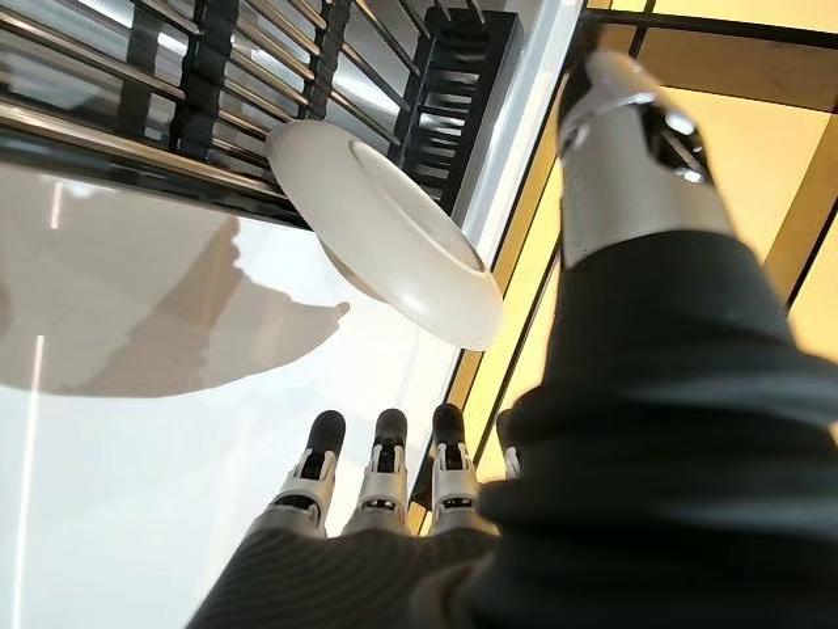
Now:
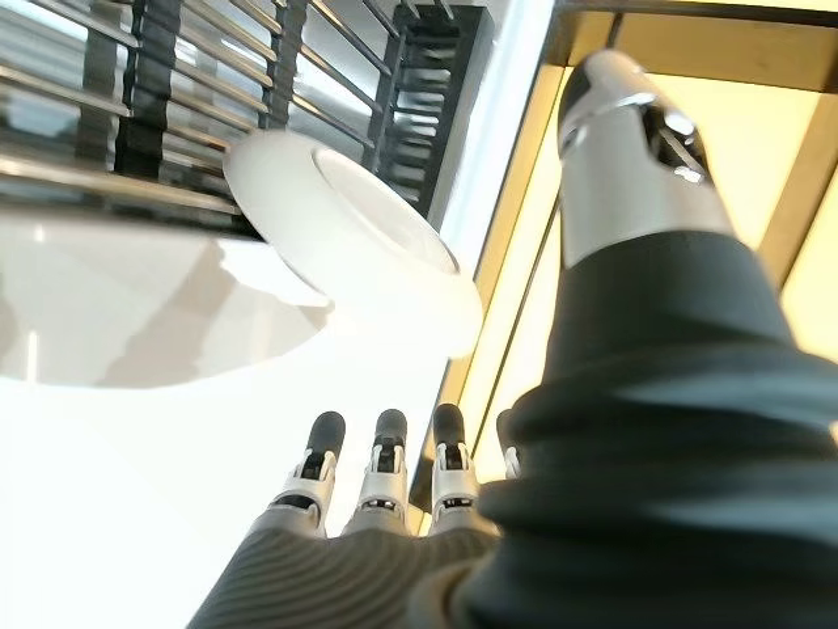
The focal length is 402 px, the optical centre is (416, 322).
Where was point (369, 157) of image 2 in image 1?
[395, 155]
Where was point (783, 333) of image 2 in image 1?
on the gripper
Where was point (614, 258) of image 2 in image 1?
on the gripper
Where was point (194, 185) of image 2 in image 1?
[238, 170]
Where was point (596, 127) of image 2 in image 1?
on the gripper
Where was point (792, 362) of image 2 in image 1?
on the gripper
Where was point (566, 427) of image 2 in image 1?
on the gripper
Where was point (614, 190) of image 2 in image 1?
on the gripper
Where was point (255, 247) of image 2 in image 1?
[305, 231]
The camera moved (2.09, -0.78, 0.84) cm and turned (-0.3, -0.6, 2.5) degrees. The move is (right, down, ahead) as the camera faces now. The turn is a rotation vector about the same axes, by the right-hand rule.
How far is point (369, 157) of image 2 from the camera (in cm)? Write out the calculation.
Same point in image 1: (395, 155)
Lens distortion: small
Corrected for the turn = (395, 155) rotated by (0.3, 0.6, -2.5) degrees = (392, 154)
Shift in x = 392 - 369 = 23 px
Pixels from centre = 392 - 416 = -24 px
Depth = (focal length × move right - pixels from centre × move ahead) / shift = (402 × 2.09 - (-24) × 0.84) / 23 = (840.18 - (-20.16)) / 23 = 860.34 / 23 = 37.4 cm
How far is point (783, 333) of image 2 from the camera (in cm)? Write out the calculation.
Same point in image 1: it moves with the camera, so can't triangulate
Estimated depth ≈ 5.5 cm
